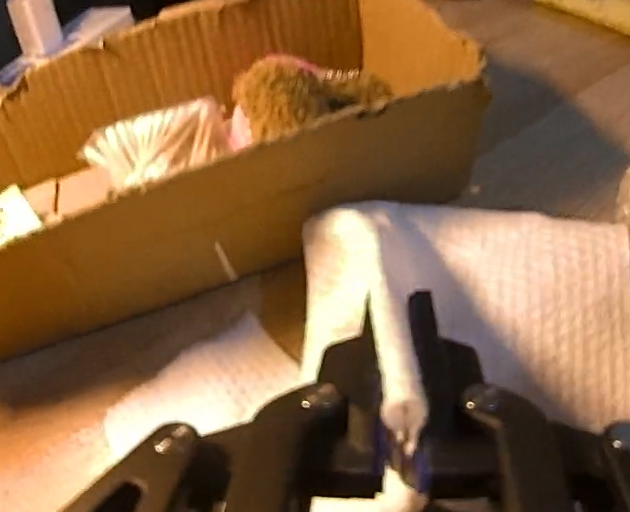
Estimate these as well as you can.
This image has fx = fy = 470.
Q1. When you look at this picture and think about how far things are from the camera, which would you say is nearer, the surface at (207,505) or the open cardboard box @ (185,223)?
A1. The surface at (207,505), by the look of it.

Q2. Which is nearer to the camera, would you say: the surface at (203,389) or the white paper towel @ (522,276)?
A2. That would be the white paper towel @ (522,276).

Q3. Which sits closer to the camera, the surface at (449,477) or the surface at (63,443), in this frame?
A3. The nearer one is the surface at (449,477).

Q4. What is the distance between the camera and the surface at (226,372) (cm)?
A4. 16.2 centimetres or so.

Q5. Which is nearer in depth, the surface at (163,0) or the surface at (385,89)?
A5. The surface at (385,89) is nearer the lens.

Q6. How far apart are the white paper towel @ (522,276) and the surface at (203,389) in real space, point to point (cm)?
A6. My estimate is 11.3 centimetres.

